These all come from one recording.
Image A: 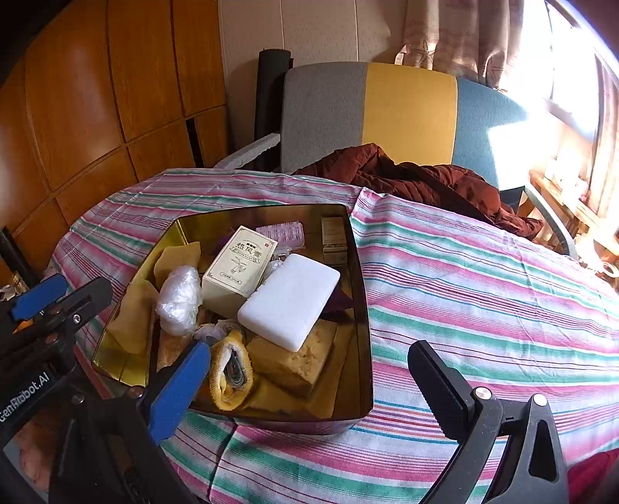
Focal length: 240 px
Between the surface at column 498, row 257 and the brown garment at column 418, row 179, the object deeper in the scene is the brown garment at column 418, row 179.
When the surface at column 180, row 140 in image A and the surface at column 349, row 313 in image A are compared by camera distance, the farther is the surface at column 180, row 140 in image A.
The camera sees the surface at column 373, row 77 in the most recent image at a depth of 701 mm.
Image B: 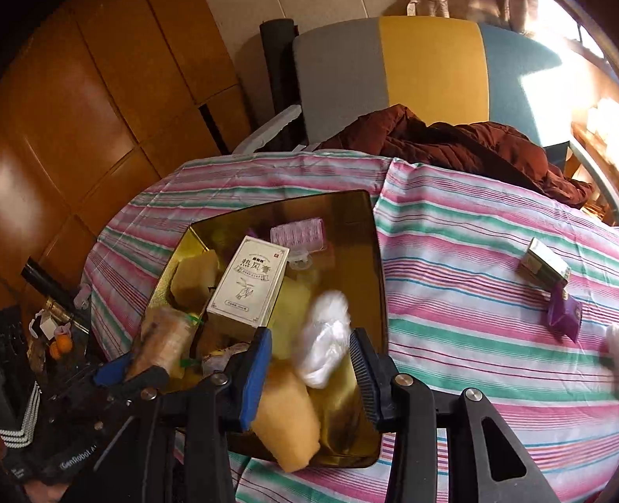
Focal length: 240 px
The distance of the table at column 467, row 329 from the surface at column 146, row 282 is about 500 mm.
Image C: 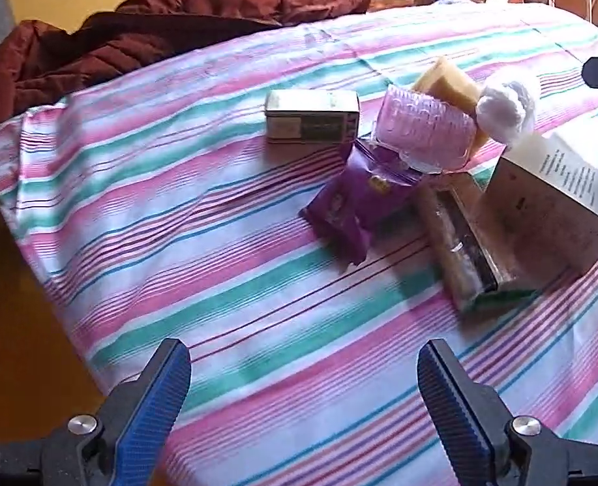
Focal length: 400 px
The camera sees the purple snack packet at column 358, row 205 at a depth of 235 mm.
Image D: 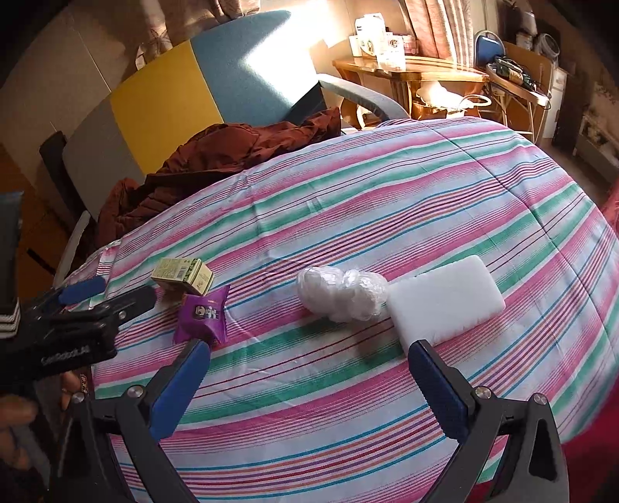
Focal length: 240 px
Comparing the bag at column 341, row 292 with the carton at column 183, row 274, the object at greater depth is the carton.
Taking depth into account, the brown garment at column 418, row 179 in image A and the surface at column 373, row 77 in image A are 578 mm apart.
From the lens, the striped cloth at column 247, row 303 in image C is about 228 mm away.
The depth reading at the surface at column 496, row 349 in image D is 143 mm.
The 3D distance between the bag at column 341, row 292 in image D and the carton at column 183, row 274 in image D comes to 164 mm.
